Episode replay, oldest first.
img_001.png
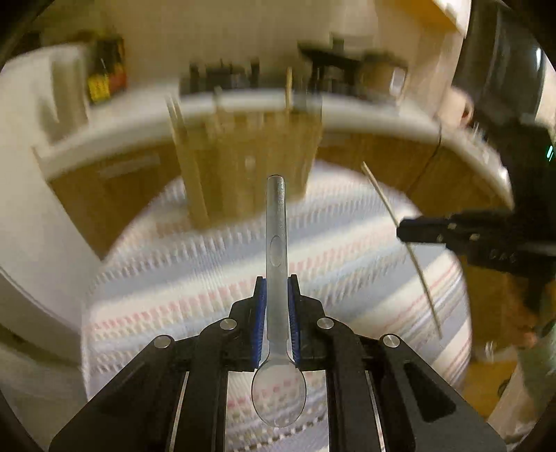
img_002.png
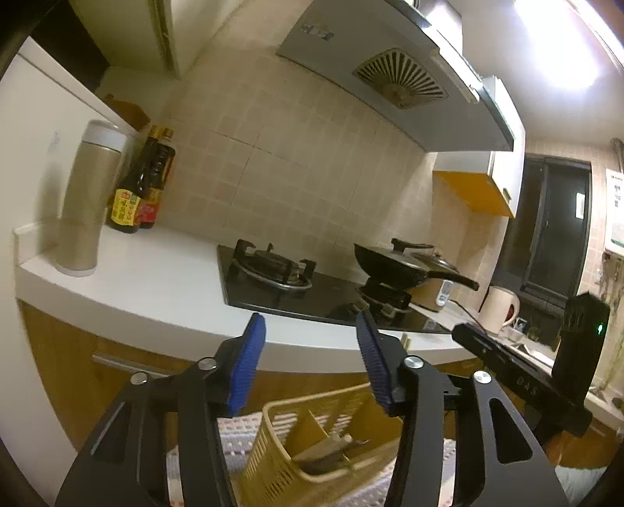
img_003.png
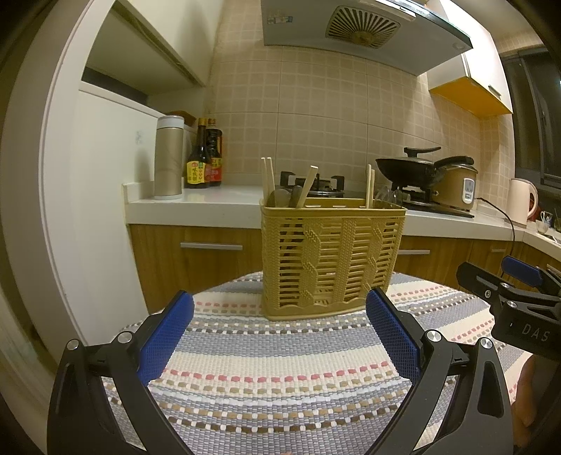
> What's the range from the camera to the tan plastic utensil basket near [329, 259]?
Roughly 237 mm from the viewpoint.
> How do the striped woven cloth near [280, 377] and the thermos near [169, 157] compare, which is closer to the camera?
It looks like the striped woven cloth is nearer.
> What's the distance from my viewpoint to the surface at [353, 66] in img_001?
533 mm or so.
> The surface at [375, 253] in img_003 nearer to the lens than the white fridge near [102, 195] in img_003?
yes
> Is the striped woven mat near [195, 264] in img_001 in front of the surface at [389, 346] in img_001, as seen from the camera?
no
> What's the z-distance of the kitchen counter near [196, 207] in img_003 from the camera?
Approximately 410 mm.
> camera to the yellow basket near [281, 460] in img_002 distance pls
The camera is 105 mm from the yellow basket near [281, 460] in img_002.
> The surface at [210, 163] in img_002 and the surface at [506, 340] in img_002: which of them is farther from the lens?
I'd go with the surface at [506, 340] in img_002.
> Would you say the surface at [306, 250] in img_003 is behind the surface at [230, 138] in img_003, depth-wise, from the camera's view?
no
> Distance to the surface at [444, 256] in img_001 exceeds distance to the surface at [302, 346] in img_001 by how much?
It's 229 mm deeper.
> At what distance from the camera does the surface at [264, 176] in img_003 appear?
Roughly 204 mm from the viewpoint.
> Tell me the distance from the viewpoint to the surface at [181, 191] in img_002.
Estimated at 685 mm.
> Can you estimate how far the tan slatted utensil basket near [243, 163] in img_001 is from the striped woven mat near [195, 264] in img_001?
134 mm or so.
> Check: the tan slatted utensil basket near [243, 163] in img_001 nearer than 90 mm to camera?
no
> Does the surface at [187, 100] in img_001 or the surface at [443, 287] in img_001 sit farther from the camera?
The surface at [187, 100] in img_001 sits farther back.
